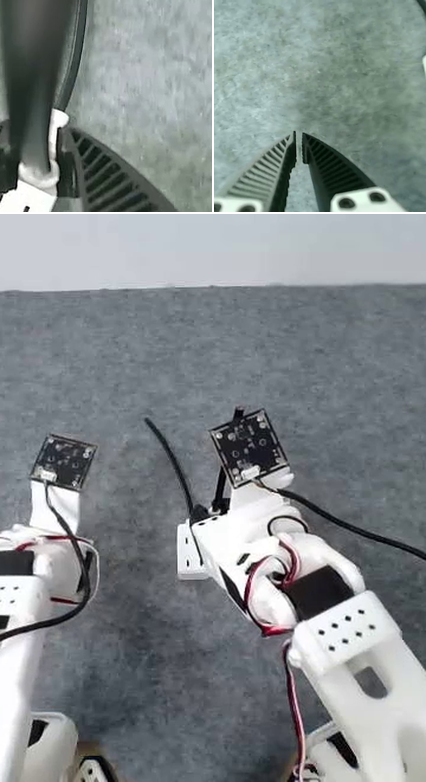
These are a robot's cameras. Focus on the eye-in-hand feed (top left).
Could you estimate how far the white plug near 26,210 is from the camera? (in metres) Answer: 0.192 m
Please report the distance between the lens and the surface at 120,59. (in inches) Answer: 9.3 in
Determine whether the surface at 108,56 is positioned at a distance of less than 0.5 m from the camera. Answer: yes
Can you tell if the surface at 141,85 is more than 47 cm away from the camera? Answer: no
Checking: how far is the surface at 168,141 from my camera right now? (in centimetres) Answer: 22.3 cm
